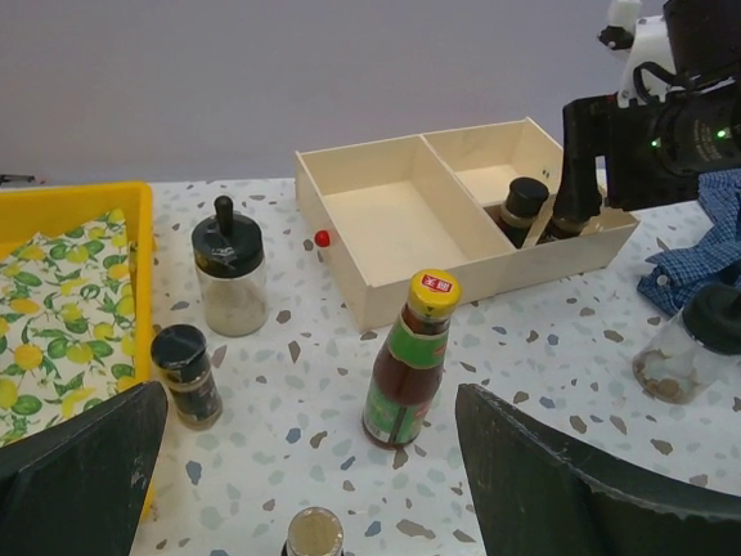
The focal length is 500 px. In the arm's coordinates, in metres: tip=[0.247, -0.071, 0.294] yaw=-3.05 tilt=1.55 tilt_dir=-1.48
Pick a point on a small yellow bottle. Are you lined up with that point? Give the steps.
Small yellow bottle: pixel (313, 547)
Going straight down, the gripper lands at: (305, 535)
Offset right in the image ~ 0.004 m
Offset up in the image ~ -0.006 m
Image right, in the arm's axes = (cos(yaw), sin(yaw)) = (cos(-3.05), sin(-3.05)) = (-0.996, -0.091)
Image up, in the arm's axes = (-sin(yaw), cos(yaw)) = (0.091, -0.996)
Move = offset right * image right + offset up * image up = 0.004 * (-0.996, -0.091) + (-0.006) * (0.091, -0.996) = (-0.005, 0.006) m
Goal = tip + move = (0.247, -0.071) + (-0.005, 0.006) = (0.242, -0.065) m
Length of the move = sqrt((-0.005)**2 + 0.006**2) = 0.008 m
Lined up (within 0.02 m)? 0.008 < 0.02, so yes
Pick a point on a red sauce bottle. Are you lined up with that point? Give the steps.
Red sauce bottle: pixel (408, 372)
Going straight down, the gripper lands at: (305, 535)
Offset right in the image ~ 0.069 m
Offset up in the image ~ 0.119 m
Image right, in the arm's axes = (cos(yaw), sin(yaw)) = (cos(-3.05), sin(-3.05)) = (-0.996, -0.091)
Image up, in the arm's axes = (-sin(yaw), cos(yaw)) = (0.091, -0.996)
Move = offset right * image right + offset up * image up = 0.069 * (-0.996, -0.091) + 0.119 * (0.091, -0.996) = (-0.058, -0.125) m
Goal = tip + move = (0.247, -0.071) + (-0.058, -0.125) = (0.189, -0.196) m
Length of the move = sqrt((-0.058)**2 + (-0.125)**2) = 0.138 m
Lined up (within 0.02 m)? 0.138 >= 0.02, so no
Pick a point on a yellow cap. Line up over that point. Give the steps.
Yellow cap: pixel (434, 288)
Going straight down, the gripper lands at: (305, 535)
Offset right in the image ~ 0.075 m
Offset up in the image ~ 0.134 m
Image right, in the arm's axes = (cos(yaw), sin(yaw)) = (cos(-3.05), sin(-3.05)) = (-0.996, -0.091)
Image up, in the arm's axes = (-sin(yaw), cos(yaw)) = (0.091, -0.996)
Move = offset right * image right + offset up * image up = 0.075 * (-0.996, -0.091) + 0.134 * (0.091, -0.996) = (-0.063, -0.140) m
Goal = tip + move = (0.247, -0.071) + (-0.063, -0.140) = (0.184, -0.211) m
Length of the move = sqrt((-0.063)**2 + (-0.140)**2) = 0.154 m
Lined up already (within 0.02 m)? 0.154 >= 0.02, so no
